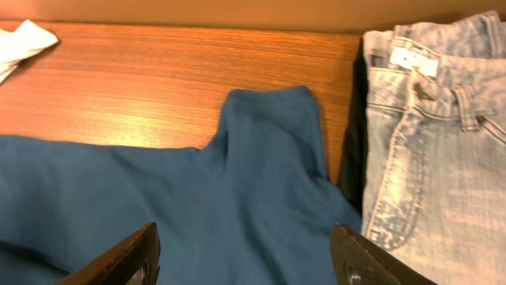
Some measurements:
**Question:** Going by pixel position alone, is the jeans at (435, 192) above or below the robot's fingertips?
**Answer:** The jeans at (435, 192) appears above the robot's fingertips in the frame.

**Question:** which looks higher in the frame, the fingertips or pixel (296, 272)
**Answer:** In the frame, the fingertips appear higher than pixel (296, 272).

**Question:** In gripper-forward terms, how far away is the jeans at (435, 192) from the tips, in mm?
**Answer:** 120 mm or so.

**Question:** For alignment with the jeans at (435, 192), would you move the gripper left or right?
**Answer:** The jeans at (435, 192)? right.

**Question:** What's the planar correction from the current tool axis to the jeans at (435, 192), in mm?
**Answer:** Move the gripper 167 mm to the right and 66 mm down.

